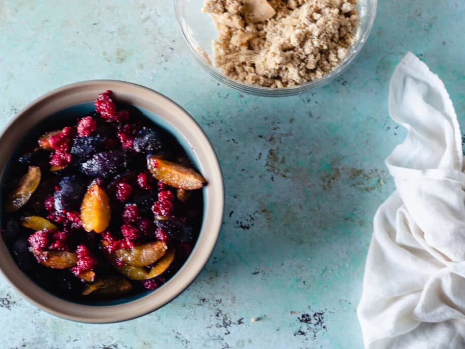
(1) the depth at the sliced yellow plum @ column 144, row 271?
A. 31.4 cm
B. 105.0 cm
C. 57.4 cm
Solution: C
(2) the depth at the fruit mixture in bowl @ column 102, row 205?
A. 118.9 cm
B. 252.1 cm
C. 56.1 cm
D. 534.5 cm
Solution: C
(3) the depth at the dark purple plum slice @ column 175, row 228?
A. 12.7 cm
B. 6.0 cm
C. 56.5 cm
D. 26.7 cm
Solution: C
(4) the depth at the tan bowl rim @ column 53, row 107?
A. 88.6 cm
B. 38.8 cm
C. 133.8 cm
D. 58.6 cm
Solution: D
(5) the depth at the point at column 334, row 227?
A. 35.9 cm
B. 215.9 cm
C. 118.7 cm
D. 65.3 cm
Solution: D
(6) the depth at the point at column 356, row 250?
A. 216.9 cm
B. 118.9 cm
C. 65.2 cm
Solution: C
